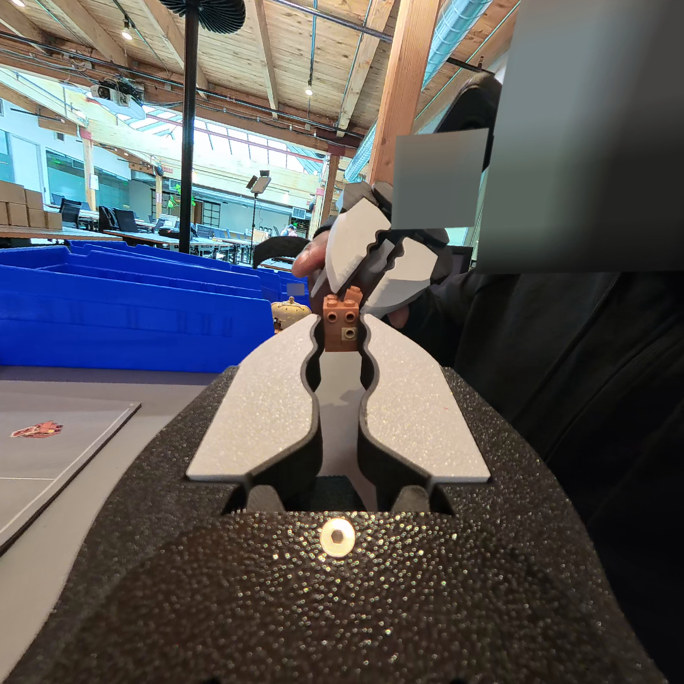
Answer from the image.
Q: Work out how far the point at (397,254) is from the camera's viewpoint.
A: The point at (397,254) sits 18.1 cm from the camera.
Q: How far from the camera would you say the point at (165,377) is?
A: The image puts the point at (165,377) at a depth of 32.6 cm.
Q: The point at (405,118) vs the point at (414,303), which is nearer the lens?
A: Looking at the point at (405,118) and the point at (414,303), the camera sits closer to the point at (414,303).
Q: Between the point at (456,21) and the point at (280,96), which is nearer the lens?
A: In this photo, of the point at (280,96) and the point at (456,21), the one closer to the camera is the point at (456,21).
